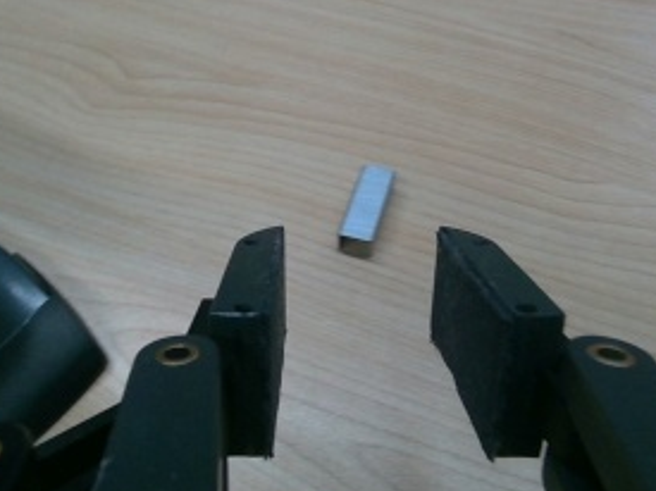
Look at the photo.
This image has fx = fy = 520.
Question: Please identify which of the surface at [306, 382] and the staple strip at [366, 208] is nearest the camera. Answer in a sentence.
Answer: Between the surface at [306, 382] and the staple strip at [366, 208], the one that comes first in depth is the surface at [306, 382].

Question: distance from camera to the surface at [428, 425]? Answer in a sentence.
Answer: The depth at the surface at [428, 425] is 154 millimetres.

Question: i need the depth for the surface at [411, 46]
Answer in a sentence.
Answer: The camera is separated from the surface at [411, 46] by 258 millimetres.

Question: Does the surface at [514, 89] lie beyond 400 millimetres of the camera? True or false?
Answer: False.

Question: What is the depth value of the surface at [27, 65]? Answer in a sentence.
Answer: The picture puts the surface at [27, 65] at a depth of 266 millimetres.

Question: Are the camera and the surface at [621, 60] more than 160 millimetres apart? True or false?
Answer: True.

Question: Depth of the surface at [113, 249] from the viewer? Answer in a sentence.
Answer: The depth at the surface at [113, 249] is 196 millimetres.

